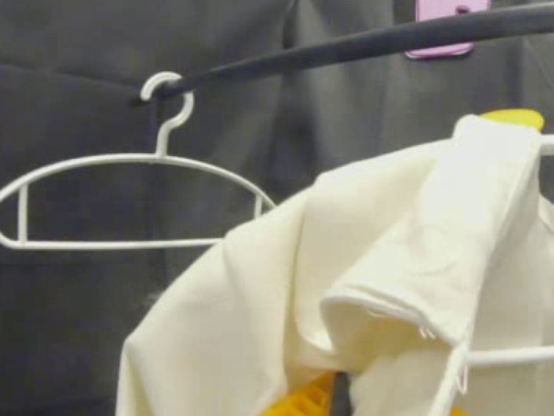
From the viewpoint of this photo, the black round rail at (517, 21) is 0.19 meters away.
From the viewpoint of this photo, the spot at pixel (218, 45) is 1.07 meters away.
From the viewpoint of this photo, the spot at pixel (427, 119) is 0.93 meters away.
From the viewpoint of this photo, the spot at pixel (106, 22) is 0.80 meters away.
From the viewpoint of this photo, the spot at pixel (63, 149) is 0.77 meters away.
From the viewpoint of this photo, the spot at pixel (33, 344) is 0.75 meters away.
